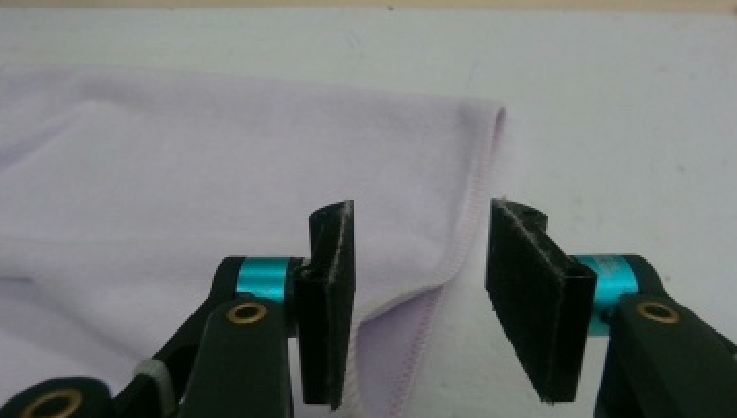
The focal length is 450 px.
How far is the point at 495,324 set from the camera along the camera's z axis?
6.39 inches

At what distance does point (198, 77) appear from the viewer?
303 mm

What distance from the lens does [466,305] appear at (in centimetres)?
16.9

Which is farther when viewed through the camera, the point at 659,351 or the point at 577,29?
the point at 577,29

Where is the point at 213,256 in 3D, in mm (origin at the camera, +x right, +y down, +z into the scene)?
(-69, 21, 201)

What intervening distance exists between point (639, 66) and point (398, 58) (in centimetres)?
12.9

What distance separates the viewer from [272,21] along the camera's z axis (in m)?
0.331

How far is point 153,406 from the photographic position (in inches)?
2.43

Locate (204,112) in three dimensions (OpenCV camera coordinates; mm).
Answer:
(-102, -60, 281)

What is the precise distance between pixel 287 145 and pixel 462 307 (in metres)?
0.132

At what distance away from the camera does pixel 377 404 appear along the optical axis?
0.154 meters

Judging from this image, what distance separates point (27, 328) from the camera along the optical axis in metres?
0.209

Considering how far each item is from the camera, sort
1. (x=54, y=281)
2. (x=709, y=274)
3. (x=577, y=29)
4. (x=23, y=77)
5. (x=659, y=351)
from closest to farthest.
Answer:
(x=659, y=351)
(x=709, y=274)
(x=54, y=281)
(x=577, y=29)
(x=23, y=77)

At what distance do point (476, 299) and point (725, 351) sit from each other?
0.112m

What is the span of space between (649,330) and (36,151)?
1.160ft

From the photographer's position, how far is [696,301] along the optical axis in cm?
15.2

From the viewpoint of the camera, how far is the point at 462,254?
0.183 meters

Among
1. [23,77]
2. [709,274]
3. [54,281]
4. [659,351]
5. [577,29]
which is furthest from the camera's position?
[23,77]

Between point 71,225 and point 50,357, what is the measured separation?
78mm

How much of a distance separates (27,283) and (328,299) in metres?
0.228

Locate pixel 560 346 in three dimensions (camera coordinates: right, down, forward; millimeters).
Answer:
(32, 23, 72)

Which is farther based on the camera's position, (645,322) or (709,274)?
(709,274)

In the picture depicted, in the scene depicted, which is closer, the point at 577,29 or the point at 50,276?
the point at 50,276
